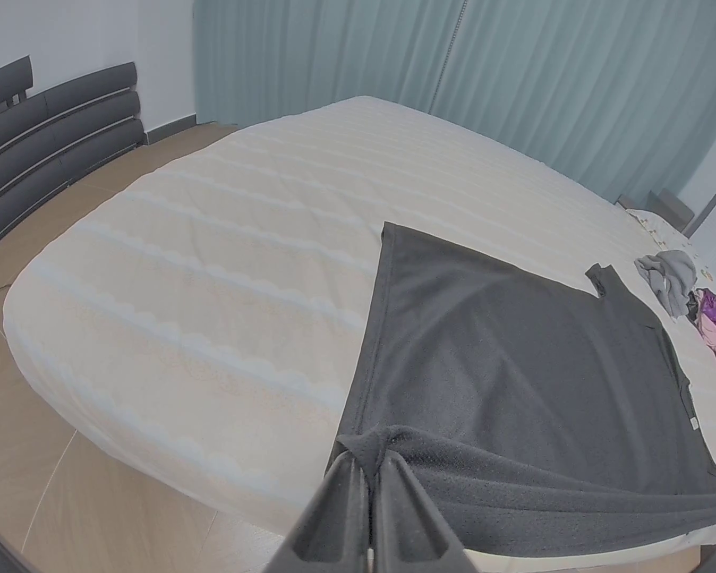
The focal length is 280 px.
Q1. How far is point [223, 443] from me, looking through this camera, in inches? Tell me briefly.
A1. 6.4 inches, roughly.

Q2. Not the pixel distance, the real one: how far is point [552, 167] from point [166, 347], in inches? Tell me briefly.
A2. Around 74.1 inches.

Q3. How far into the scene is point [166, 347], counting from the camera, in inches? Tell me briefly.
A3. 7.8 inches from the camera.

